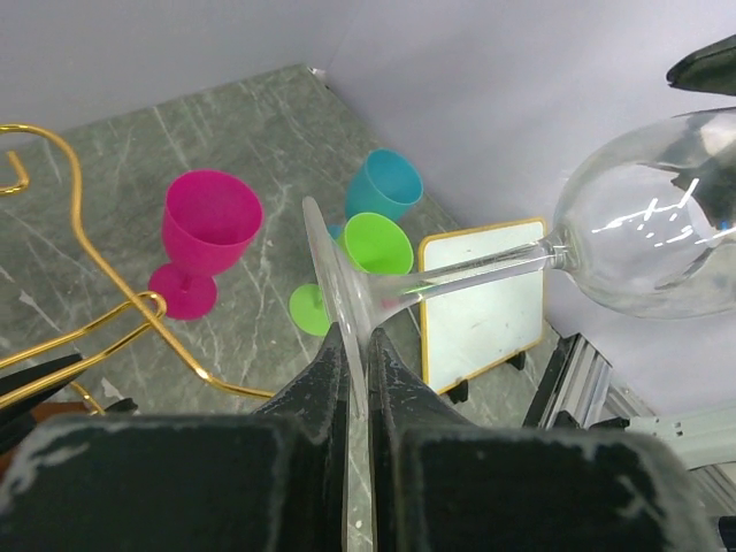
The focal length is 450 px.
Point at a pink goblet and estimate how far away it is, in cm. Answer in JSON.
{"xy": [213, 213], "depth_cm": 44.6}
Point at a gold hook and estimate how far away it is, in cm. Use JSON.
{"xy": [83, 365], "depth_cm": 20.1}
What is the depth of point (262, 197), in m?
0.640
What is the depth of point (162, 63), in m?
0.574
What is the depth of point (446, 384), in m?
0.603
